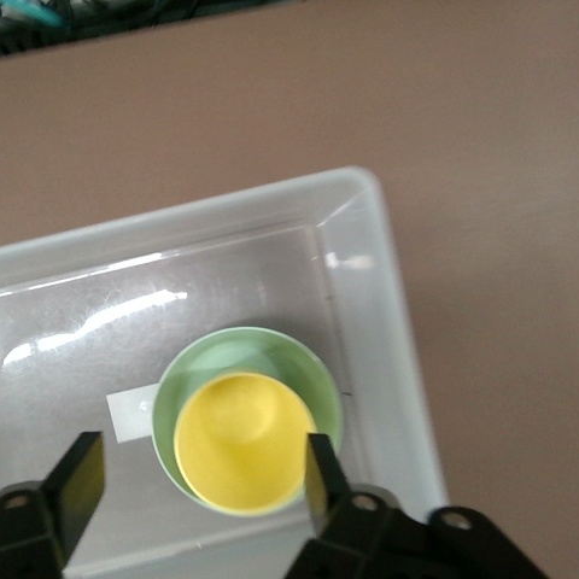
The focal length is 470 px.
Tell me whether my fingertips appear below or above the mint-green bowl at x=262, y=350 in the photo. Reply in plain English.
The fingertips appear below the mint-green bowl at x=262, y=350 in the photo.
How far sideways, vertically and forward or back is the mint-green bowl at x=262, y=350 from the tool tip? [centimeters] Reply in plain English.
You'd move 2.9 cm right, 1.4 cm up and 14.0 cm forward.
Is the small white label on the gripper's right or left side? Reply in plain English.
Left, judging by the image.
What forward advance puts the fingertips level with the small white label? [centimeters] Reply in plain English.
Around 16.6 cm forward.
